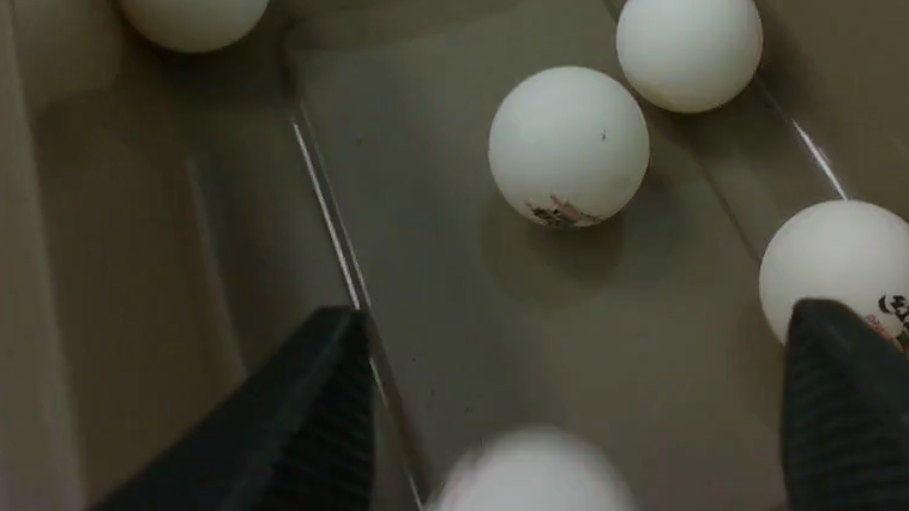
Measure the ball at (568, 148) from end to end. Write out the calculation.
Real size: about 4.0 cm
Endpoints: (568, 67), (568, 227)
Size in the image = 227 - 67 = 160 px
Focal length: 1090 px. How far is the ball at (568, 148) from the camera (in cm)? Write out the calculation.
Distance = focal length * real size / size in the image = 1090 * 4.0 / 160 = 27.2 cm
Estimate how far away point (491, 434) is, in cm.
25.3
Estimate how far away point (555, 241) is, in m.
0.287
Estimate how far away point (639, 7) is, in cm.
29.8
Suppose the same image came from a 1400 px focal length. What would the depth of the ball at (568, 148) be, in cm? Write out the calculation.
Distance = focal length * real size / size in the image = 1400 * 4.0 / 160 = 35.0 cm
